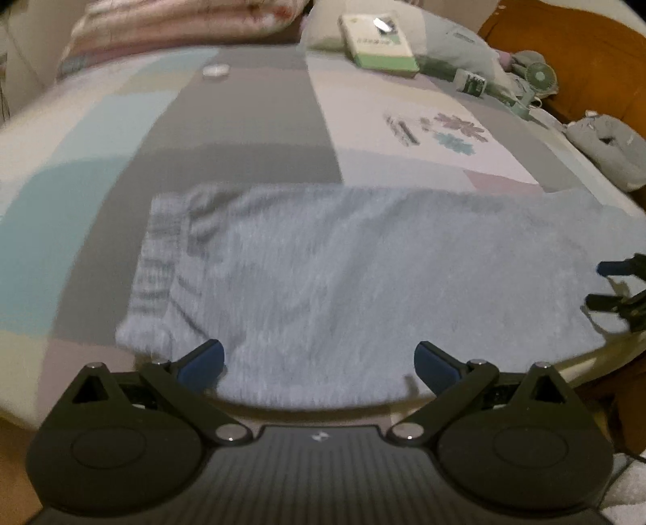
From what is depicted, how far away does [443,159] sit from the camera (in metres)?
0.359

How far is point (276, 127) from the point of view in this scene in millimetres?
341

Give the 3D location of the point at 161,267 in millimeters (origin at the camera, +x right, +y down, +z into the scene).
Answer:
(-99, -3, 170)

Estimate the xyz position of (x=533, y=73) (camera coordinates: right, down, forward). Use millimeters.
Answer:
(629, -588, 570)

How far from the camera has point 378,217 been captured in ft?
0.813

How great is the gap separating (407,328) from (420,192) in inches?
5.87

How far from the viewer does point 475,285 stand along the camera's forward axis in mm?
219

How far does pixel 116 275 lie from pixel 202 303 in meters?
0.082

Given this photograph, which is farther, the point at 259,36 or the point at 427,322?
the point at 259,36

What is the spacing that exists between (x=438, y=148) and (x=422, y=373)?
14.11 inches

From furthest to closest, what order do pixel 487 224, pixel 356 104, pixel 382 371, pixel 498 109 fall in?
pixel 498 109 > pixel 356 104 > pixel 487 224 > pixel 382 371

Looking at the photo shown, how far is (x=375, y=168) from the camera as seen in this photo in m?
0.307

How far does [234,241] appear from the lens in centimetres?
21.0

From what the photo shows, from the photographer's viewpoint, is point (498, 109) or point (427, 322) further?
point (498, 109)

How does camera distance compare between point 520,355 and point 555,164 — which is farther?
point 555,164

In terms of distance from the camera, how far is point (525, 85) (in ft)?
2.760

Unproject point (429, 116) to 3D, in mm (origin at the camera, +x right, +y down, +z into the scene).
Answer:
(197, -282, 465)

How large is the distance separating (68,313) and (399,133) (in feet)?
1.425

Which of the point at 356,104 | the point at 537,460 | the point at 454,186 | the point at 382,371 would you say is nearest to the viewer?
the point at 537,460

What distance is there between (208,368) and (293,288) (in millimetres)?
87

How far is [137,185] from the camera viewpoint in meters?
0.249

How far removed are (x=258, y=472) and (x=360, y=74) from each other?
71.9 cm

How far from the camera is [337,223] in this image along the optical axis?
236 mm
